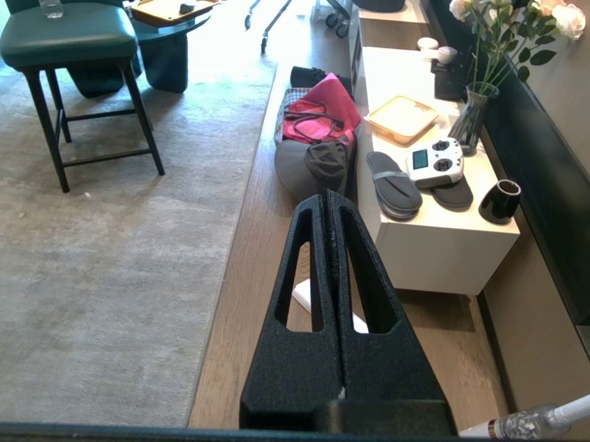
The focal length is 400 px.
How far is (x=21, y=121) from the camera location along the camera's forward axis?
198.3 cm

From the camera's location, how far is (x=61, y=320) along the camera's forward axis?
1.247m

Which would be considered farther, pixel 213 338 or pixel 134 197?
pixel 134 197

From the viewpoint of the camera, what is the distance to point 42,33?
128.8 cm

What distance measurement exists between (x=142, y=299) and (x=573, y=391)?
4.083 feet

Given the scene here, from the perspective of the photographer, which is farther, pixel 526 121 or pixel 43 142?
pixel 43 142

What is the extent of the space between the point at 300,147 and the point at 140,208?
0.704m

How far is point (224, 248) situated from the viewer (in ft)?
4.903

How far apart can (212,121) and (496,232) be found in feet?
4.975

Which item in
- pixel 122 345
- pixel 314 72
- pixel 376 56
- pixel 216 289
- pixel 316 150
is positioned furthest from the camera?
pixel 314 72

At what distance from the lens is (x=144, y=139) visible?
1939 millimetres

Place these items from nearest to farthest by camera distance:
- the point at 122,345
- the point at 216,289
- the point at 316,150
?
the point at 122,345 < the point at 216,289 < the point at 316,150

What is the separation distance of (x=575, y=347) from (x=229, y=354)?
3.010 feet

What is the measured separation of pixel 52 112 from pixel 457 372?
88.45 inches

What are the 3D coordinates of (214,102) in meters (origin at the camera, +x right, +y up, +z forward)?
(-0.456, 0.663, 2.212)

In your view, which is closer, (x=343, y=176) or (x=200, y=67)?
(x=343, y=176)

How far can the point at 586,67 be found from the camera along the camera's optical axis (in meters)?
0.983

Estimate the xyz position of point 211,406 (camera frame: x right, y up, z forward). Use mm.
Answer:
(-238, -522, 1097)

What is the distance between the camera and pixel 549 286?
1036mm

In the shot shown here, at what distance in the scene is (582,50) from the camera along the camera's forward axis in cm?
100.3

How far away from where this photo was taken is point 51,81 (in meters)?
1.628

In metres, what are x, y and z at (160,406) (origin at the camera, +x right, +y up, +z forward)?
(-0.378, -0.518, 1.085)

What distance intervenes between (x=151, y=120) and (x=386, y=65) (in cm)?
121.2
